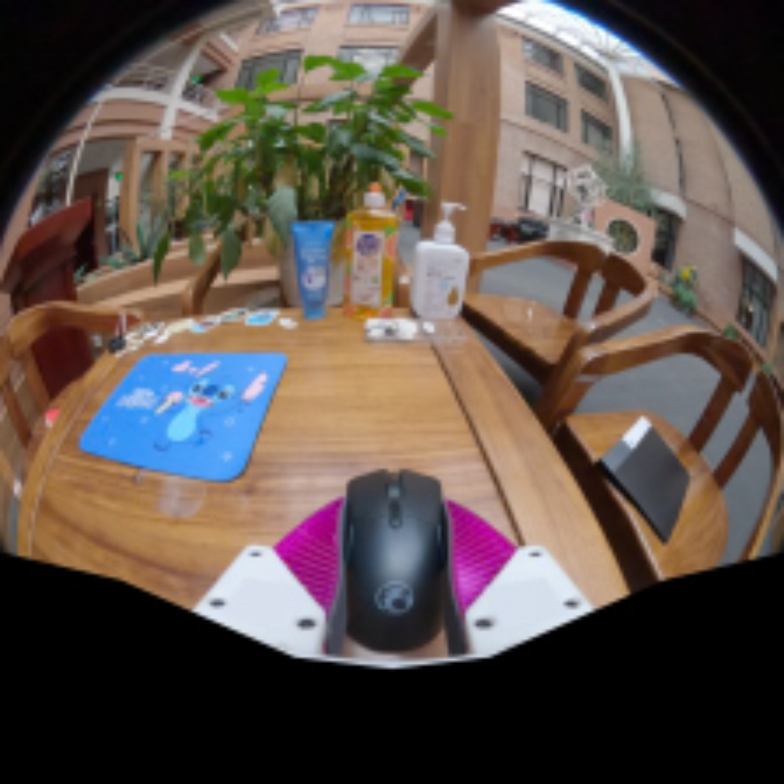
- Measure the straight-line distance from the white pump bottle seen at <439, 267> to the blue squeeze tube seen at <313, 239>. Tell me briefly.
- roughly 201 mm
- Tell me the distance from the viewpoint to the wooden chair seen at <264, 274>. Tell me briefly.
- I'd say 1454 mm.
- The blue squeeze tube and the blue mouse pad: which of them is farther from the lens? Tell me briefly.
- I think the blue squeeze tube.
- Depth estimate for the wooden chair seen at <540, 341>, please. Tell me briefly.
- I'd say 876 mm.
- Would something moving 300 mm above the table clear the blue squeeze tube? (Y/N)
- Y.
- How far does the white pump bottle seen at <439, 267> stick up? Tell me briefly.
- It's 147 mm tall.
